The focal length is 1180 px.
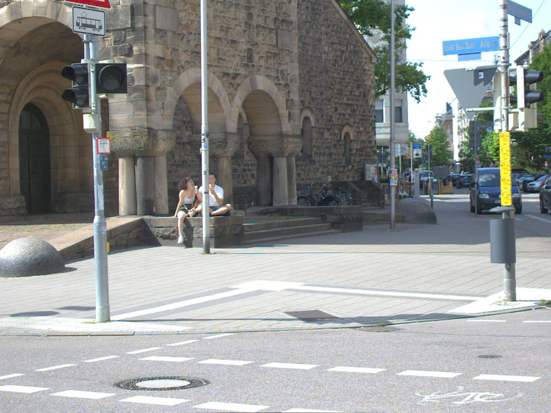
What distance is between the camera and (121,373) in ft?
33.5

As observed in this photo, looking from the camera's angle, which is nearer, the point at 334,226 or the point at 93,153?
the point at 334,226

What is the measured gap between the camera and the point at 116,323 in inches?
556

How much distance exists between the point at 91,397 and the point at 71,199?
23623 mm

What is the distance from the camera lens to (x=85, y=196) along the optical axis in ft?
105

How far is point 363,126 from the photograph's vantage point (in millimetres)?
52853

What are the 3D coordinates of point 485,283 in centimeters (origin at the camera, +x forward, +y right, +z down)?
(1791, 319, 116)

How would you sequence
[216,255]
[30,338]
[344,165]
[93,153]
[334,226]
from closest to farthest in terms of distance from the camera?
[30,338] → [216,255] → [334,226] → [93,153] → [344,165]

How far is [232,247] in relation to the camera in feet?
77.6

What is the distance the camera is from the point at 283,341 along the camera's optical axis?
40.6 feet

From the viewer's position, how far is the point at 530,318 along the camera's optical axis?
14407 mm

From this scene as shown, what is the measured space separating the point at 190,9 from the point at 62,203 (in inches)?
326

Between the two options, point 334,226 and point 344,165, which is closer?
point 334,226

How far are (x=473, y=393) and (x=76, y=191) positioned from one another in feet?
79.8

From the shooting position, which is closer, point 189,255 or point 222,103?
point 189,255

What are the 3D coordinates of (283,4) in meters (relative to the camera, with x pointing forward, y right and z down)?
(30.00, 0.19, -5.11)

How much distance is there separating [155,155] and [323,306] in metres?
10.7

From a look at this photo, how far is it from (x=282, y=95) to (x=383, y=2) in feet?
147

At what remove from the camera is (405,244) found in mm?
24594

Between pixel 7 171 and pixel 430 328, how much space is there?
17.7 m

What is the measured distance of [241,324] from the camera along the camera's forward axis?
46.1ft

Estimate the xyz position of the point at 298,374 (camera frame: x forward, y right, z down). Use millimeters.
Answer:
(10233, 195, 1446)

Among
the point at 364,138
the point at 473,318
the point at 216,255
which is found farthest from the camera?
the point at 364,138
